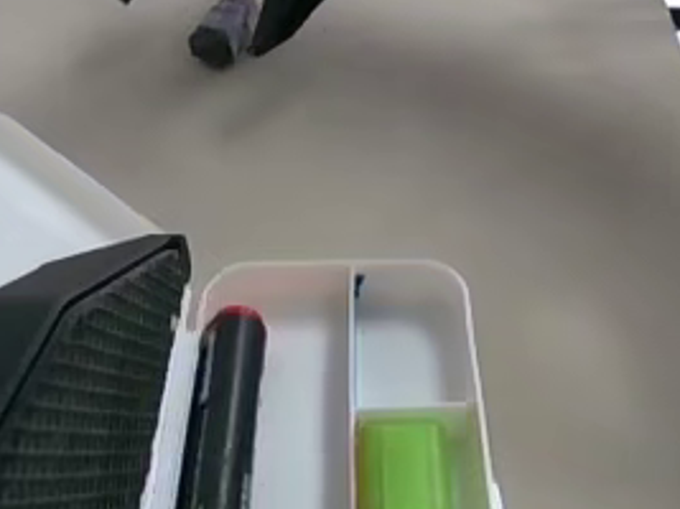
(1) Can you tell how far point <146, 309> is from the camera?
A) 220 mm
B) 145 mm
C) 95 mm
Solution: C
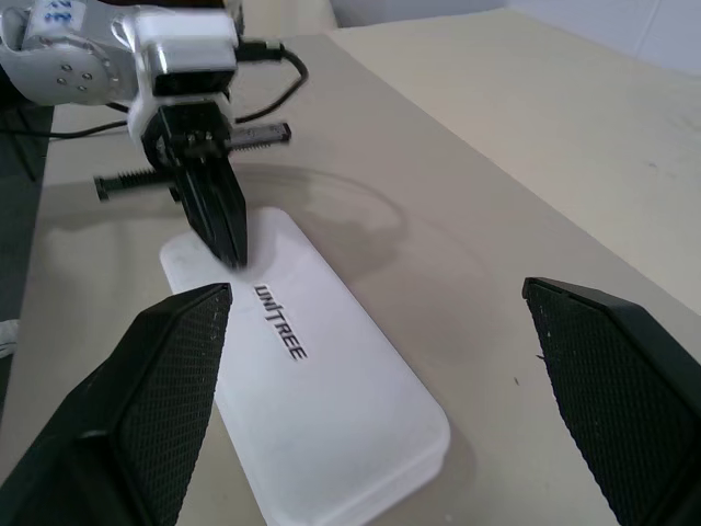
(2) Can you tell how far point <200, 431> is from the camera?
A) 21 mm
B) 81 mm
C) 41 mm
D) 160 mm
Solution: B
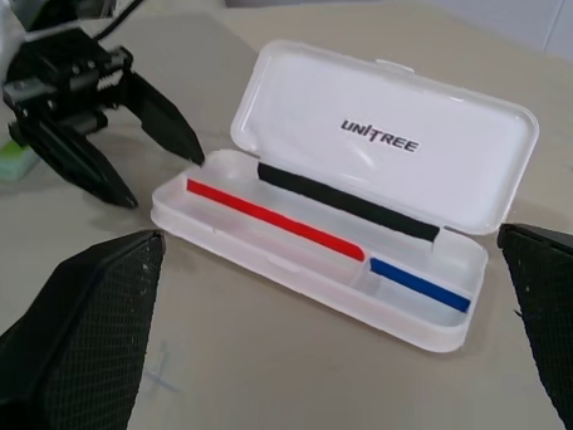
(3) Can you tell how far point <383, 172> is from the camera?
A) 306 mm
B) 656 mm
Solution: A
